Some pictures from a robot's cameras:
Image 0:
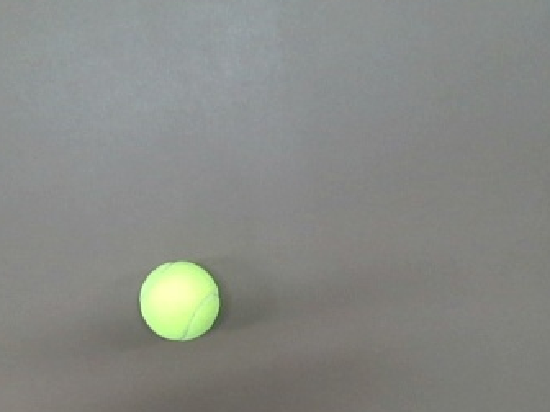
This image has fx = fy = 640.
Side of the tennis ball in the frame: left.
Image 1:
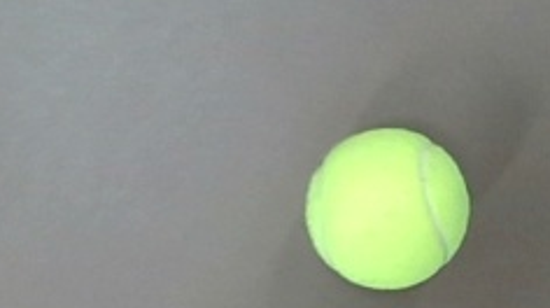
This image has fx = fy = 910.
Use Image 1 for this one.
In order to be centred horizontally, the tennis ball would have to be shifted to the left.
